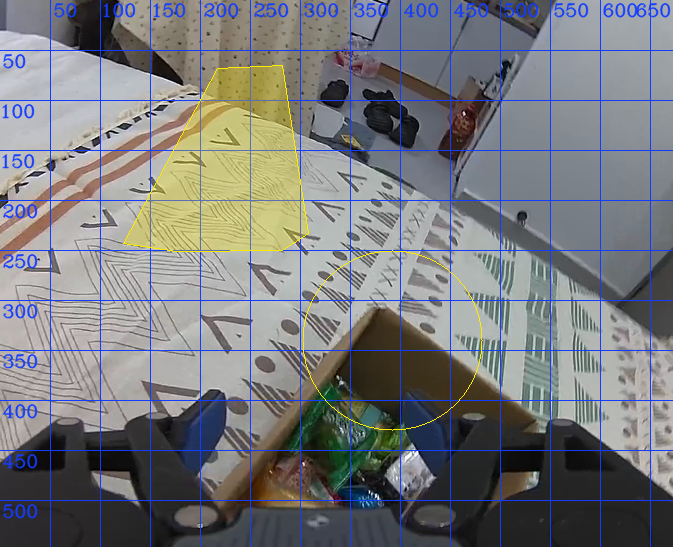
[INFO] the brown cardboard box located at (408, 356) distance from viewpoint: 28.5 centimeters
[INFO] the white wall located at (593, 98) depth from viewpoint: 114.9 centimeters
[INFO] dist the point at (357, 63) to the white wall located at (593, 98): 148.0 centimeters
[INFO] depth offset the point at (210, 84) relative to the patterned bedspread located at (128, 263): 34.0 centimeters
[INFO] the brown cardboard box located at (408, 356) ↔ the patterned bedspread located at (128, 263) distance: 26.9 centimeters
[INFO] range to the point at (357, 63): 222.9 centimeters
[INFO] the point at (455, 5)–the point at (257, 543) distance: 269.3 centimeters
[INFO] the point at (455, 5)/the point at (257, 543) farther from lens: the point at (455, 5)
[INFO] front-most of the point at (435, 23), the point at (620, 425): the point at (620, 425)
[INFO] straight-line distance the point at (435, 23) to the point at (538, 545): 269.7 centimeters
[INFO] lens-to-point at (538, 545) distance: 4.7 centimeters
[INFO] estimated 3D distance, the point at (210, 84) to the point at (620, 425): 87.3 centimeters
